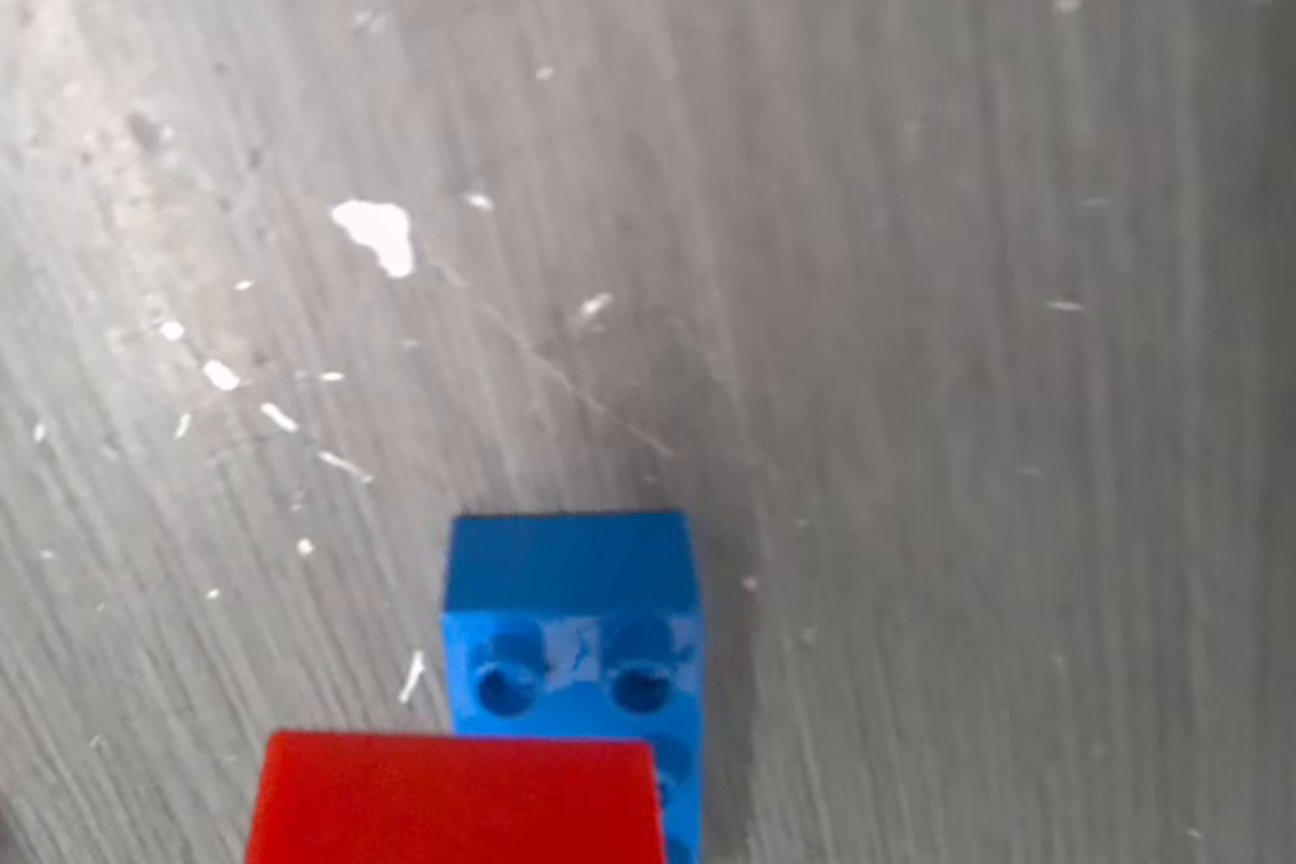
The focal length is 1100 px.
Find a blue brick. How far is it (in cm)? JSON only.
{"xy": [574, 592], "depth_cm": 13.3}
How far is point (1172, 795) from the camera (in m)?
0.160
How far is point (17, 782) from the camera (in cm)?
17.6
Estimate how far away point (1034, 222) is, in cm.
12.6
